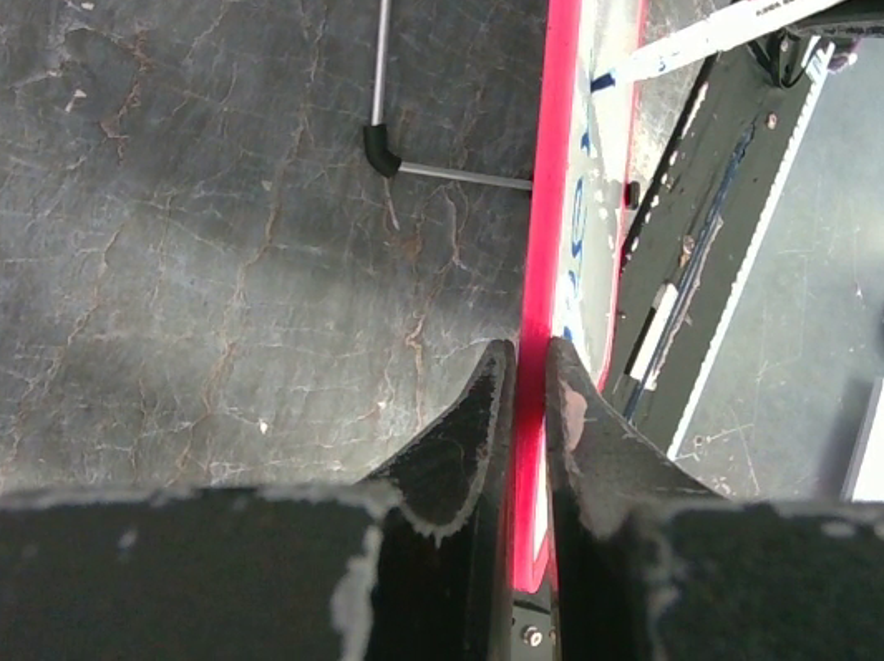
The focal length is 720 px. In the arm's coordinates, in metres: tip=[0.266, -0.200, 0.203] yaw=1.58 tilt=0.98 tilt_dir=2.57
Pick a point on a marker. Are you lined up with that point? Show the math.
Marker: pixel (790, 2)
Spot straight below the gripper: (238, 270)
Offset right in the image ≈ 0.075 m
Offset up in the image ≈ 0.079 m
Image right, in the arm's axes = (cos(yaw), sin(yaw)) = (cos(1.58), sin(1.58)) = (-0.009, 1.000)
Image up, in the arm's axes = (-sin(yaw), cos(yaw)) = (-1.000, -0.009)
Move = offset right × image right + offset up × image up = 0.075 × (-0.009, 1.000) + 0.079 × (-1.000, -0.009) = (-0.080, 0.074) m
Target = tip + move = (0.266, -0.200) + (-0.080, 0.074) = (0.186, -0.126) m
Distance to move = √((-0.080)² + 0.074²) = 0.109 m
Lined up (within 0.02 m)? 0.109 ≥ 0.02, so no
